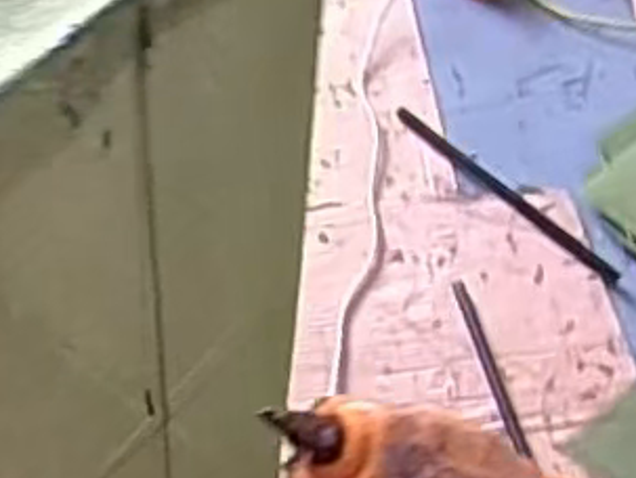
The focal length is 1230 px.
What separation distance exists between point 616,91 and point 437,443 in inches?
35.39

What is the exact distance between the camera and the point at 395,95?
121.5 centimetres

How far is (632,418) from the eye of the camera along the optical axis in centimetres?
99.4

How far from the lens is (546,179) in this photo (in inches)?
44.78

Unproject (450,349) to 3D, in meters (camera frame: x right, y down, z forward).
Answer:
(0.109, 0.091, 1.024)

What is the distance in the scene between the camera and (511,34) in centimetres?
128.8

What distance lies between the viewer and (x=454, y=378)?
100.8 centimetres

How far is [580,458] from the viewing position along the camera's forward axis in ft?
3.228

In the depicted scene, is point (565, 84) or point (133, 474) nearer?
point (133, 474)

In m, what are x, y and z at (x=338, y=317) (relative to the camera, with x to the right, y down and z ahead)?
(0.017, 0.066, 1.032)

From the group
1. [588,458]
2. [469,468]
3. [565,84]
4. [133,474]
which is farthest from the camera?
[565,84]

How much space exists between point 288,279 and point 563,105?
603 millimetres

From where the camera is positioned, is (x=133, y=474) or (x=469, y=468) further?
(x=133, y=474)

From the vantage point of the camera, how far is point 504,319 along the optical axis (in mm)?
1051

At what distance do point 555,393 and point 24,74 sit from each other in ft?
2.315

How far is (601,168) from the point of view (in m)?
1.141

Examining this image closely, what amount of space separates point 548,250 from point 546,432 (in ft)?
0.619

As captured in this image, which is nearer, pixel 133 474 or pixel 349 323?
pixel 133 474

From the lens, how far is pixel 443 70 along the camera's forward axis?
124.4 centimetres

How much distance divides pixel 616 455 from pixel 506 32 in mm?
494

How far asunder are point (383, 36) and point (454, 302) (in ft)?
1.139

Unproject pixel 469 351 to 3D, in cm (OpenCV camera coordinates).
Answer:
(12.5, 9.3, 102.4)

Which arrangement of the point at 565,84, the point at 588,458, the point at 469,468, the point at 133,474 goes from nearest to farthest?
the point at 469,468
the point at 133,474
the point at 588,458
the point at 565,84
